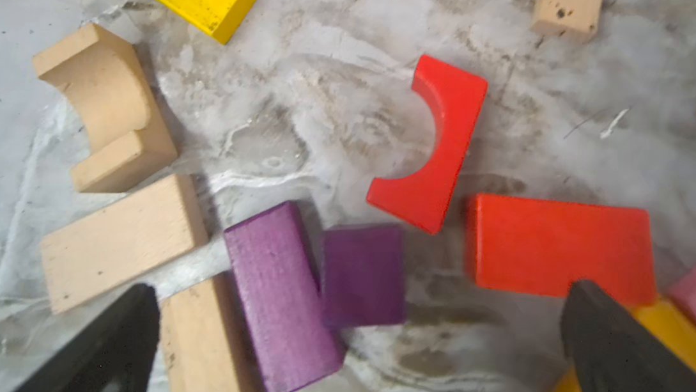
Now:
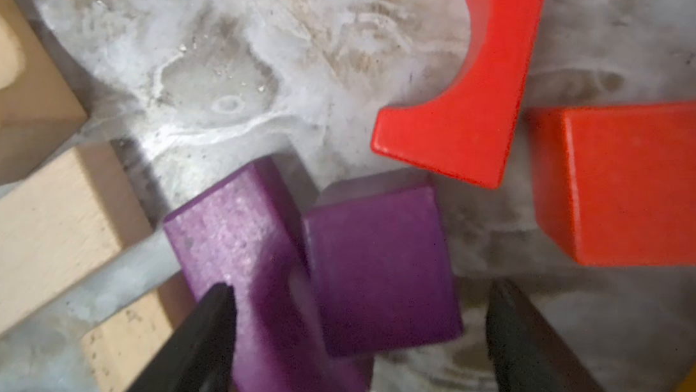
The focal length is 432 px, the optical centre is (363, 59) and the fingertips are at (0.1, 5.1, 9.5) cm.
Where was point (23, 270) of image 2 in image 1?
[124, 251]
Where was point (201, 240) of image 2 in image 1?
[247, 248]
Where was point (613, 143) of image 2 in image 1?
[503, 218]
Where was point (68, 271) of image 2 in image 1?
[155, 256]
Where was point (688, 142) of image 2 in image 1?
[545, 223]
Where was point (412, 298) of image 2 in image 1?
[379, 295]
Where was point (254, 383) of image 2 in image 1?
[267, 351]
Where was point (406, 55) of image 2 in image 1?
[393, 149]
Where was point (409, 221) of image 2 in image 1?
[384, 247]
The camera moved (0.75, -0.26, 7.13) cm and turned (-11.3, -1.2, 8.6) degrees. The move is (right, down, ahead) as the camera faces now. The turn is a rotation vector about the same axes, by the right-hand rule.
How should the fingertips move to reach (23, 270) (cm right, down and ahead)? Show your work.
In image 1: (124, 251)
Lens distortion: small
With the camera's turn undone = (124, 251) rotated by (11.3, 1.2, -8.6) degrees = (174, 184)
Disparity in x = 174 - 23 = 151 px
Pixels from centre = 174 - 363 = -189 px
Depth = (focal length * move right - pixels from centre * move ahead) / disparity = (432 * 0.75 - (-189) * 7.13) / 151 = (324 - (-1347.57)) / 151 = 1671.57 / 151 = 11.1 cm
Right of the camera: about -8.8 cm
Down from the camera: about 5.1 cm
Offset = (right, down, depth) - fingertips = (-8.8, 5.1, 11.1) - (0.1, 5.1, 9.5) = (-8.9, 0.0, 1.6) cm
Would closing now pinch that exact spot? no
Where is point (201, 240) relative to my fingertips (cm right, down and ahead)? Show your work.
In image 1: (247, 248)
Lens distortion: small
With the camera's turn undone = (247, 248) rotated by (11.3, 1.2, -8.6) degrees = (285, 166)
Disparity in x = 285 - 201 = 84 px
Pixels from centre = 285 - 363 = -78 px
Depth = (focal length * move right - pixels from centre * move ahead) / disparity = (432 * 0.75 - (-78) * 7.13) / 84 = (324 - (-556.14)) / 84 = 880.14 / 84 = 10.5 cm
Right of the camera: about -3.9 cm
Down from the camera: about 4.1 cm
Offset = (right, down, depth) - fingertips = (-3.9, 4.1, 10.5) - (0.1, 5.1, 9.5) = (-4.0, -1.0, 1.0) cm
Would closing now pinch that exact spot? maybe
